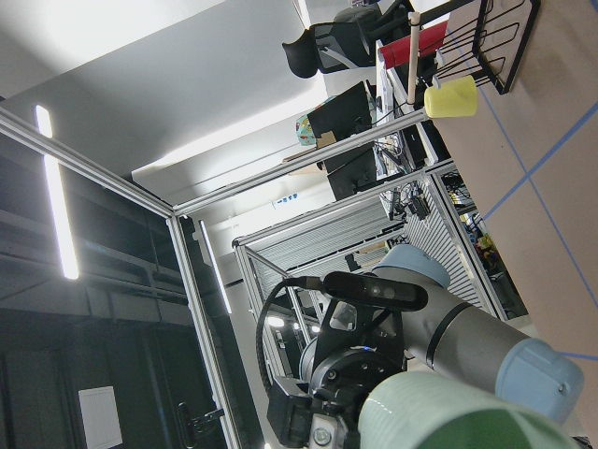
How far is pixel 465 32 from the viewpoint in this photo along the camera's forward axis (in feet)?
3.087

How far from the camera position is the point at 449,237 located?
6.286 ft

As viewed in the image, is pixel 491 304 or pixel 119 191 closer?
pixel 119 191

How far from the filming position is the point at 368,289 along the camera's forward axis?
345 millimetres

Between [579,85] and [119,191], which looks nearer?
[579,85]

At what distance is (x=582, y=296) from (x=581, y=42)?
20.95 inches

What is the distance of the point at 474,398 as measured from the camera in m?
0.196

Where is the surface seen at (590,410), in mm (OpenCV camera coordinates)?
(699, 449, 1026)

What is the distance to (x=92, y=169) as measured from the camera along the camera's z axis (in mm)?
1064

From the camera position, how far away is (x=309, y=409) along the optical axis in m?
0.263

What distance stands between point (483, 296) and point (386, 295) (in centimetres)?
158.9

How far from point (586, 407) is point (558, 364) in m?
0.959

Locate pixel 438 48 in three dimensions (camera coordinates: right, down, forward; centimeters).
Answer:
(38.7, -48.4, 119.5)

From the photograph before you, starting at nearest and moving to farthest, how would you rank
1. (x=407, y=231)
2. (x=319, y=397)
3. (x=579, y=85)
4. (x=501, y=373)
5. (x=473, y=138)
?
(x=319, y=397)
(x=501, y=373)
(x=579, y=85)
(x=473, y=138)
(x=407, y=231)

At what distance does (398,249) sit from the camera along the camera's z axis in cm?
46.8

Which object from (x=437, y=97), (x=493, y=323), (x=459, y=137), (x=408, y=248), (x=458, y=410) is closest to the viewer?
(x=458, y=410)

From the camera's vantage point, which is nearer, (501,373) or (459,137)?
(501,373)

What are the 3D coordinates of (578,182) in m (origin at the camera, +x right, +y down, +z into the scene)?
(0.486, -0.069, 0.747)

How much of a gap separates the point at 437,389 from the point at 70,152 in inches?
40.53

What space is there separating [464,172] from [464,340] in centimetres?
105.2

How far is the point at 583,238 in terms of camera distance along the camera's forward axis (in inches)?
31.54

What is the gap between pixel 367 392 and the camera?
12.19 inches

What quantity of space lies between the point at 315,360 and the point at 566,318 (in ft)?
2.966
